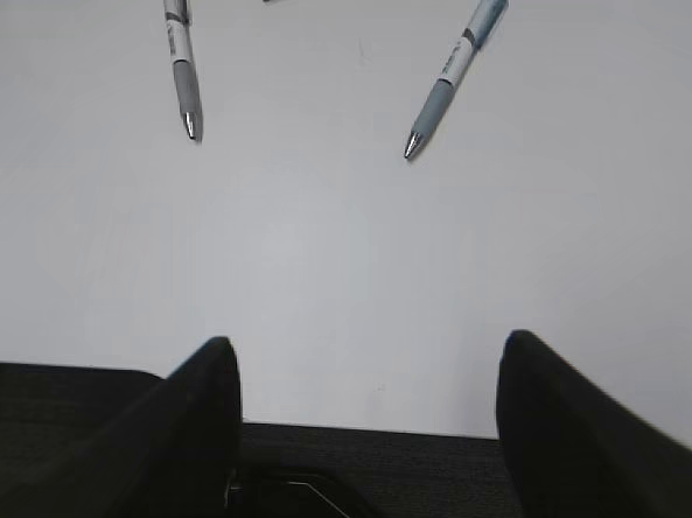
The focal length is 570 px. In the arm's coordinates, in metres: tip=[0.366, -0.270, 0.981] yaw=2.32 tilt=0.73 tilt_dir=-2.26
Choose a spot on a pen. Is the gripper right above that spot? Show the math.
Pen: at (426, 127)
Going straight down, the gripper lands at: (405, 412)
Offset right in the image: about 0.017 m
Offset up in the image: about 0.164 m
Image right, in the arm's axes = (cos(yaw), sin(yaw)) = (cos(2.32), sin(2.32)) = (-0.681, 0.732)
Image up, in the arm's axes = (-sin(yaw), cos(yaw)) = (-0.732, -0.681)
Move = offset right * image right + offset up * image up = 0.017 * (-0.681, 0.732) + 0.164 * (-0.732, -0.681) = (-0.132, -0.099) m
Target = tip + move = (0.366, -0.270) + (-0.132, -0.099) = (0.234, -0.369) m
Length of the move = sqrt((-0.132)^2 + (-0.099)^2) = 0.165 m
Lined up (within 0.02 m)? 0.165 >= 0.02, so no
